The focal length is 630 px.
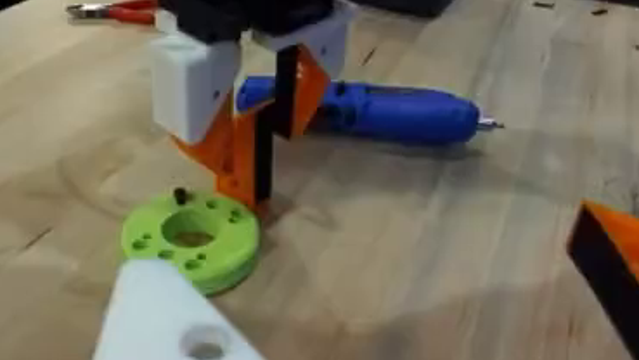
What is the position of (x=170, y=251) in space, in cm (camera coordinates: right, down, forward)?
(-9.2, 4.4, 38.3)

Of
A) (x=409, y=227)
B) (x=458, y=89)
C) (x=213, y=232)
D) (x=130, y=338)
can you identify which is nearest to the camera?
(x=130, y=338)

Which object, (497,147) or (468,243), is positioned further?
(497,147)

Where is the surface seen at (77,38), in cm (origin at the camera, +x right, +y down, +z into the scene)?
(-26.5, -15.4, 67.7)

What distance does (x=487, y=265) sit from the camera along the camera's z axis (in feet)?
1.413

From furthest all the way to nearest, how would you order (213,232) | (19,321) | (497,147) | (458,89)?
(458,89) > (497,147) > (213,232) > (19,321)

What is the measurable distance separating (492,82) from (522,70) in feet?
0.166

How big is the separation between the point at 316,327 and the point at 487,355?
99 mm

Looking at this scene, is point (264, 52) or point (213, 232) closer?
point (213, 232)

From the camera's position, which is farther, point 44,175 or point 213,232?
point 44,175

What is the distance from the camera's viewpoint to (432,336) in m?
0.375

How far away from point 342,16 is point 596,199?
0.855 ft

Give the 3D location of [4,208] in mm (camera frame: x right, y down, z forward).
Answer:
(-224, 20, 436)

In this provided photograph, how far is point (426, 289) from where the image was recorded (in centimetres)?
40.6

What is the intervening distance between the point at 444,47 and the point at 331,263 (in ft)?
1.277

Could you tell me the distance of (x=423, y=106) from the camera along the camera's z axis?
1.710ft

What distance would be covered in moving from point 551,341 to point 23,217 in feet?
1.165

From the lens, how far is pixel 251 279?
40.1 centimetres

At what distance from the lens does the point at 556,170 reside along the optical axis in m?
0.531

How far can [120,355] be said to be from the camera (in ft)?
0.401

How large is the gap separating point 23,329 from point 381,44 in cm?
50.0

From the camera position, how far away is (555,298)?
0.410 m

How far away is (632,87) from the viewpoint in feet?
2.197
